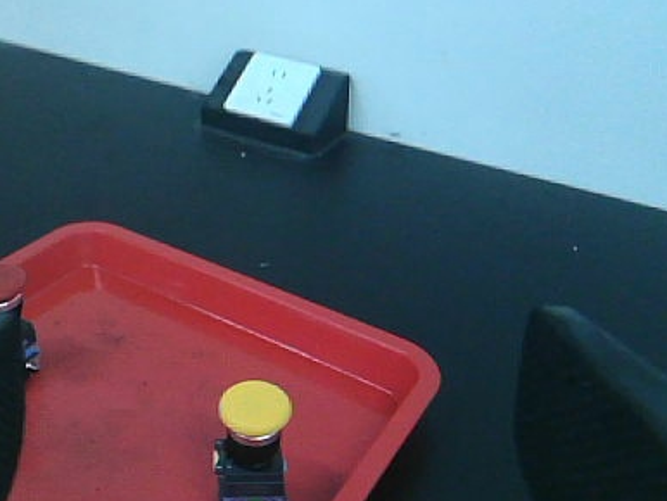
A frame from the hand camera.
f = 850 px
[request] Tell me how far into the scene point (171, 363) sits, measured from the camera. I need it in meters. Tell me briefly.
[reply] The z-distance from the camera to point (171, 363) is 0.596m.
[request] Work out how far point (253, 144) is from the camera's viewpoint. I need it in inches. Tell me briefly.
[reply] From where the picture was taken, point (253, 144) is about 36.4in away.
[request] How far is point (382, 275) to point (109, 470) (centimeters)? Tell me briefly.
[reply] The direct distance between point (382, 275) and point (109, 470) works out to 29.5cm.
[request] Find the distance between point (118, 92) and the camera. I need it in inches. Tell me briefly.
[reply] Seen from the camera, point (118, 92) lies at a depth of 40.4in.
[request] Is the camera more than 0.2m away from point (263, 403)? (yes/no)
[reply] Yes.
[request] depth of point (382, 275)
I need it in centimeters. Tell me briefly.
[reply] The estimated depth of point (382, 275) from the camera is 72.4cm.
